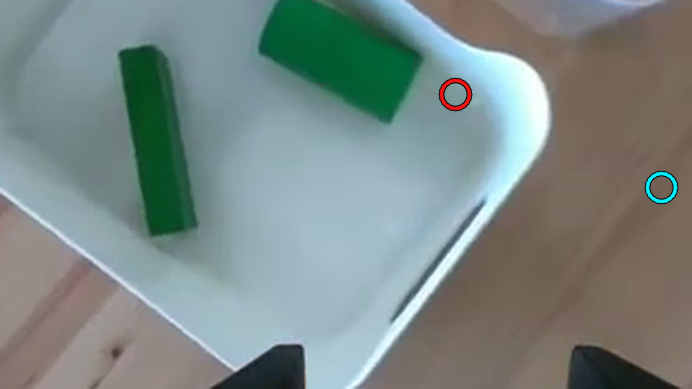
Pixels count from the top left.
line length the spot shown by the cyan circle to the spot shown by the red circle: 102 millimetres
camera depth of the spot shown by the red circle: 315 millimetres
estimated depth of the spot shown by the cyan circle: 316 millimetres
